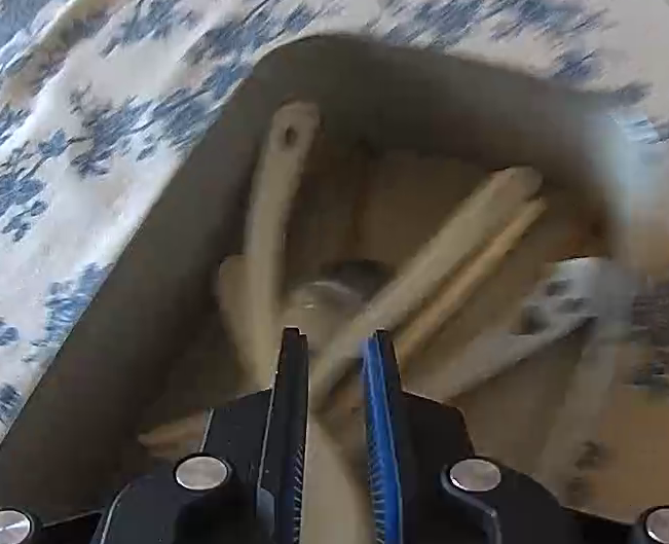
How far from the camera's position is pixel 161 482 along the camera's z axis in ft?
0.258

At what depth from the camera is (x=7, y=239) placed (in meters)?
0.248

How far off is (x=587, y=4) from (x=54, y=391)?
25.8 cm

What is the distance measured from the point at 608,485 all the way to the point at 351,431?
0.246 feet

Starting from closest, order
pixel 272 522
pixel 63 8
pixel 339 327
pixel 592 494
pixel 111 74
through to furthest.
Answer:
1. pixel 272 522
2. pixel 592 494
3. pixel 339 327
4. pixel 111 74
5. pixel 63 8

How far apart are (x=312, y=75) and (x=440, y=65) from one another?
4.2cm

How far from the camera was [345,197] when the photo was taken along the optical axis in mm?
221

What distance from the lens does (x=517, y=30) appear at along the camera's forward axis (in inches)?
9.80

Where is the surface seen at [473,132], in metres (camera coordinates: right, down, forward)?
(0.045, -0.044, 0.197)

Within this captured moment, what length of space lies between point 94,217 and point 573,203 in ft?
0.596

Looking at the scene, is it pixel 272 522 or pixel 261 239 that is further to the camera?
pixel 261 239

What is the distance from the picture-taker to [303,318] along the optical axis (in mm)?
191

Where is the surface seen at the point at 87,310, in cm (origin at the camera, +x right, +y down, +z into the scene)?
(-6.4, 1.1, 15.6)

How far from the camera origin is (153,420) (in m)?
0.192

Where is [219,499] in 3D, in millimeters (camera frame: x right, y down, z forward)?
(-15, 30, 78)

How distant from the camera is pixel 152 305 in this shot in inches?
7.08

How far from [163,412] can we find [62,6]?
269 millimetres

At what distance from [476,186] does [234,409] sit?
13.8 cm

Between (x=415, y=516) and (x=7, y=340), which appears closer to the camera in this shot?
(x=415, y=516)

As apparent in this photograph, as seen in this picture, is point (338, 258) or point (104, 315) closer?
point (104, 315)

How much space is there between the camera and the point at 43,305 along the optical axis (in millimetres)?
227

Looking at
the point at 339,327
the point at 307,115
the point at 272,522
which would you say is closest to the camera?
the point at 272,522

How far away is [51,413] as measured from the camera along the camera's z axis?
154mm
